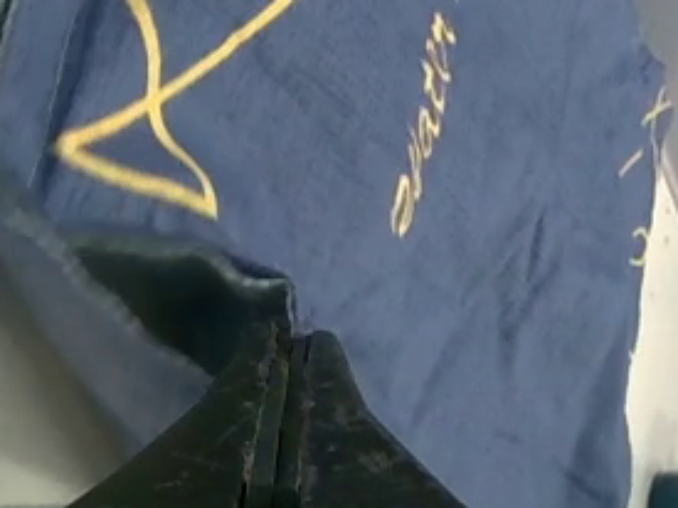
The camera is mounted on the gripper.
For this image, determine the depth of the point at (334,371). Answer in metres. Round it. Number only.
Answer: 0.12
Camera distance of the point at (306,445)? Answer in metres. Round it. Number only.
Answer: 0.10
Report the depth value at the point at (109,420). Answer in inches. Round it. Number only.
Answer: 9
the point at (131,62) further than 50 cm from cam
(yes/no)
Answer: No
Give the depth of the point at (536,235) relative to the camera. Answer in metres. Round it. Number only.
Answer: 0.44
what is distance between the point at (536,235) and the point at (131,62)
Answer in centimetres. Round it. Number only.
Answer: 26
